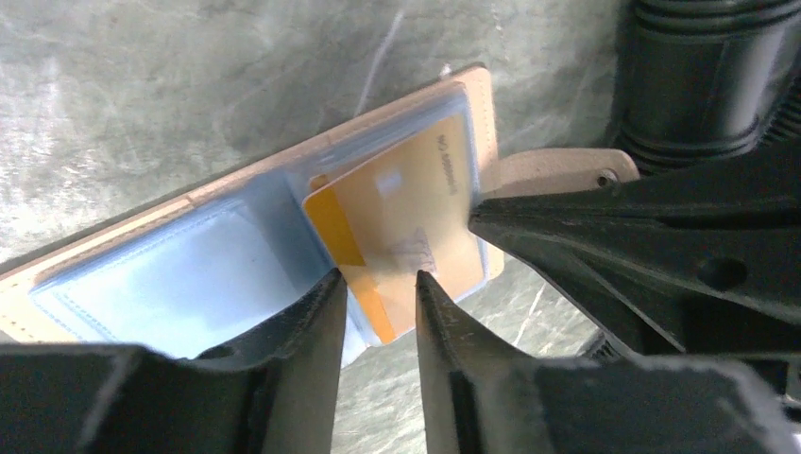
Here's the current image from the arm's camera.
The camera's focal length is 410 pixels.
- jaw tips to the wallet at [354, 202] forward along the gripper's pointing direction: 11 millimetres
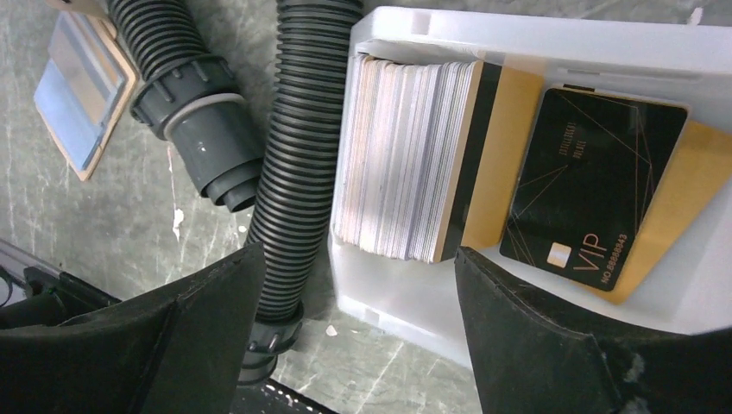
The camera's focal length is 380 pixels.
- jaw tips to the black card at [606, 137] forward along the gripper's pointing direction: 40 millimetres
